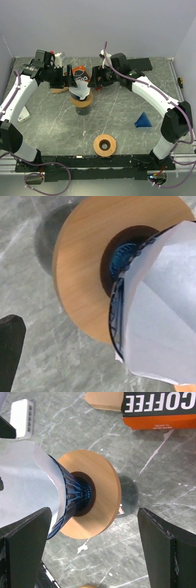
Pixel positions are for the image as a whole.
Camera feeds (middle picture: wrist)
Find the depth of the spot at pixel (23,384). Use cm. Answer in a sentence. The estimated depth of the spot at pixel (23,384) from the camera is 38.1 cm.
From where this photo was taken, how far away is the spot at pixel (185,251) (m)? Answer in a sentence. The distance from the camera to the spot at pixel (185,251) is 0.135 m.
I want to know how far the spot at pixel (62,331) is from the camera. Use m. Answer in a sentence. The camera sees the spot at pixel (62,331) at a depth of 0.382 m.
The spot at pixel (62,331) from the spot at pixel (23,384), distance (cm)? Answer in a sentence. The vector from the spot at pixel (62,331) to the spot at pixel (23,384) has a length of 7.5 cm.
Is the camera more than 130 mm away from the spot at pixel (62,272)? Yes
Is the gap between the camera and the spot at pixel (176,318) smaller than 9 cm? No
